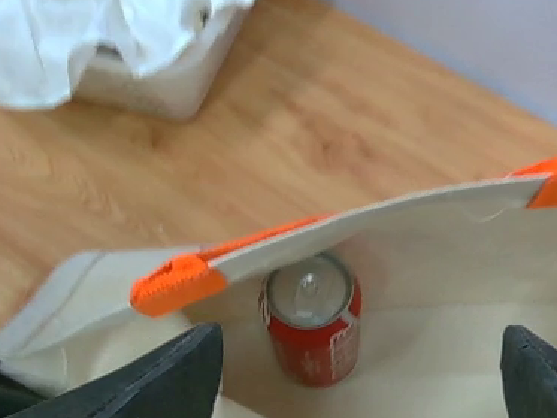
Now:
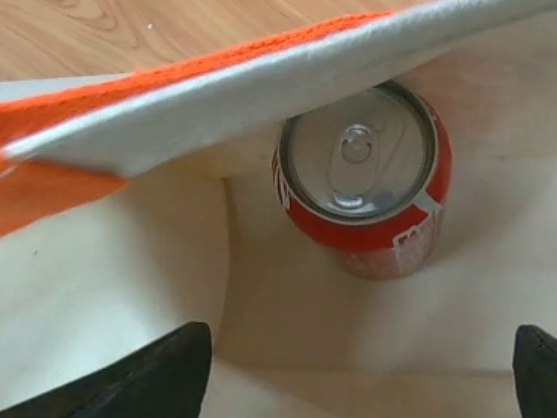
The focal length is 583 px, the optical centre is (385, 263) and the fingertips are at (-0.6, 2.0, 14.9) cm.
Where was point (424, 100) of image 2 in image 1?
[345, 263]
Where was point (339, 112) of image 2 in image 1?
[300, 269]
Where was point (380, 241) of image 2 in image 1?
[322, 341]
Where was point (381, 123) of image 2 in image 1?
[322, 274]
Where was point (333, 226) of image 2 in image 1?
[295, 331]
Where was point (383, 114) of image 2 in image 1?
[323, 270]
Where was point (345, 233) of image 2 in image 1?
[302, 335]
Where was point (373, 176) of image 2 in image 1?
[318, 303]
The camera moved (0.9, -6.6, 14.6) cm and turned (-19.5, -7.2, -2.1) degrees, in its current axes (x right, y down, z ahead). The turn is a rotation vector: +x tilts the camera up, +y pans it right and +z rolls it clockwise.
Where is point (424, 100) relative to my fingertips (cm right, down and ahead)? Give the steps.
Same point in image 1: (345, 263)
Lens distortion: small
With the camera's turn undone = (345, 263) rotated by (19.5, 7.2, 2.1) degrees = (423, 56)
Disparity in y = 56 - 100 = -44 px
Pixels from centre = 56 - 263 = -207 px
Depth = (focal length * move down - pixels from centre * move ahead) / disparity = (583 * (-6.6) - (-207) * 14.6) / (-44) = (-3847.8 - (-3022.2)) / (-44) = -825.6 / (-44) = 18.8 cm
Right of the camera = (x - centre x) * depth / focal length = (424 - 385) * 18.8 / 583 = 1.3 cm
Down from the camera = (y - centre y) * depth / focal length = (100 - 263) * 18.8 / 583 = -5.3 cm
From the fingertips = (right, down, depth) - fingertips = (1.3, -5.3, 18.8) - (-0.6, 2.0, 14.9) = (1.9, -7.3, 3.9) cm
Between the fingers? no
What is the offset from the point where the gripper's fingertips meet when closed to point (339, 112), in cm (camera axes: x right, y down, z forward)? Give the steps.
Same point in image 1: (300, 269)
Lens distortion: small
With the camera's turn undone = (300, 269) rotated by (19.5, 7.2, 2.1) degrees = (375, 62)
Disparity in y = 62 - 112 = -50 px
Pixels from centre = 62 - 263 = -201 px
Depth = (focal length * move down - pixels from centre * move ahead) / disparity = (583 * (-6.6) - (-201) * 14.6) / (-50) = (-3847.8 - (-2934.6)) / (-50) = -913.2 / (-50) = 18.3 cm
Right of the camera = (x - centre x) * depth / focal length = (339 - 385) * 18.3 / 583 = -1.4 cm
Down from the camera = (y - centre y) * depth / focal length = (112 - 263) * 18.3 / 583 = -4.7 cm
From the fingertips = (right, down, depth) - fingertips = (-1.4, -4.7, 18.3) - (-0.6, 2.0, 14.9) = (-0.8, -6.7, 3.4) cm
Between the fingers? no
